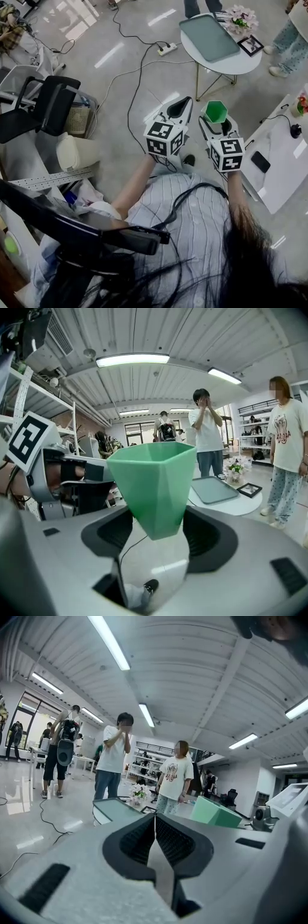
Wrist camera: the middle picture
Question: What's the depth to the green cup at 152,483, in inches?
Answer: 2.3 in.

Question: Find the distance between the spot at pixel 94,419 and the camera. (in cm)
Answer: 312.5 cm.

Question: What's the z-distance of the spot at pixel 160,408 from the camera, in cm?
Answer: 385.0 cm.

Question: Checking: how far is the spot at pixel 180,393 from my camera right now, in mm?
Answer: 2816 mm.

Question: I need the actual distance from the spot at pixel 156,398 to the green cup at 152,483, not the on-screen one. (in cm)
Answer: 391.5 cm.

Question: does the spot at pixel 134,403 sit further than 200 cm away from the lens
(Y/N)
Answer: Y.

